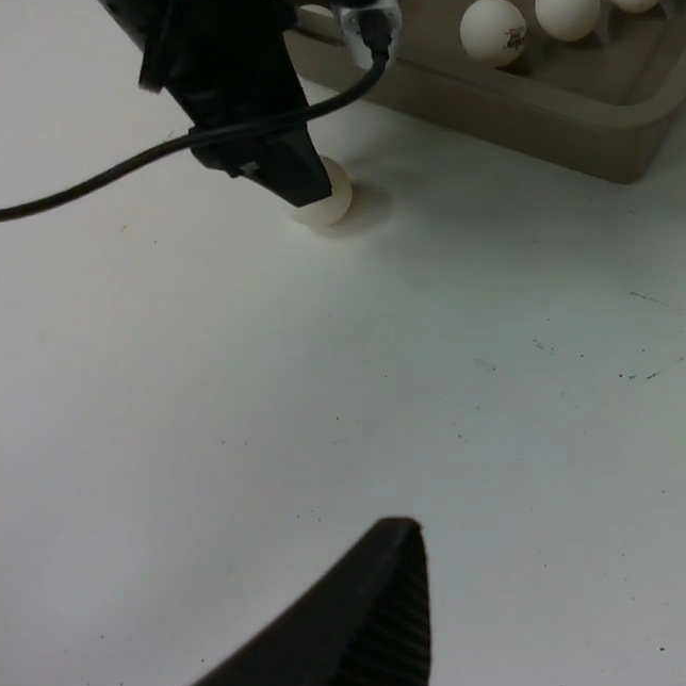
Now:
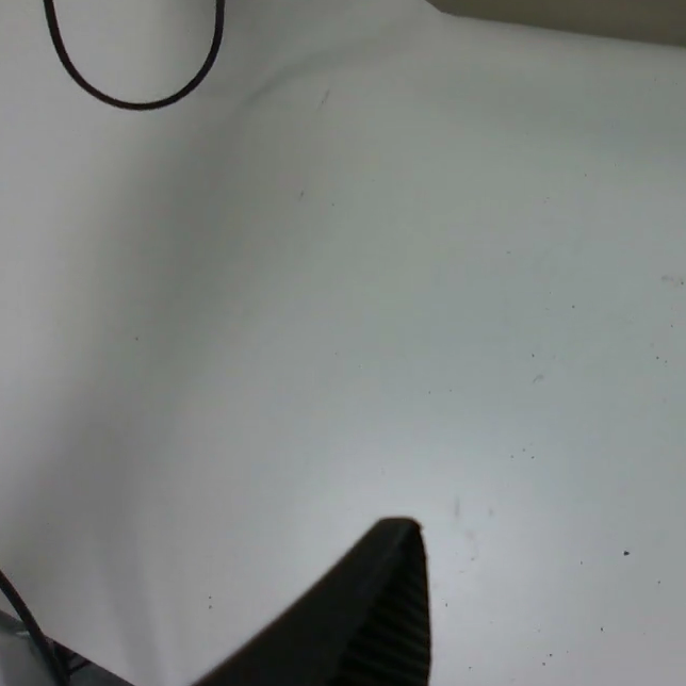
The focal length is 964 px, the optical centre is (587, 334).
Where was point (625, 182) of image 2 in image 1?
[453, 269]
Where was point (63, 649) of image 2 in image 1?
out of view
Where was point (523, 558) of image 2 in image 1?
hidden
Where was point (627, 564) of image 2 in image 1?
hidden
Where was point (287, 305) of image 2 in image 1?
[85, 340]
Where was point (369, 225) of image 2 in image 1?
[188, 272]
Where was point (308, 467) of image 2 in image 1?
[79, 508]
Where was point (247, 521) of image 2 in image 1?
[0, 559]
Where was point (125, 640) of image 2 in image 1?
out of view
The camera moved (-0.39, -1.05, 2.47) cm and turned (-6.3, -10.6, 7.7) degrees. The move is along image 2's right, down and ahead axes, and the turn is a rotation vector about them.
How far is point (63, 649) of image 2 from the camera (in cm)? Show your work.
In image 1: out of view, so can't triangulate
Depth ≈ 51.3 cm
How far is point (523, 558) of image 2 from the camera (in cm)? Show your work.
In image 1: hidden, so can't triangulate
Depth ≈ 44.5 cm
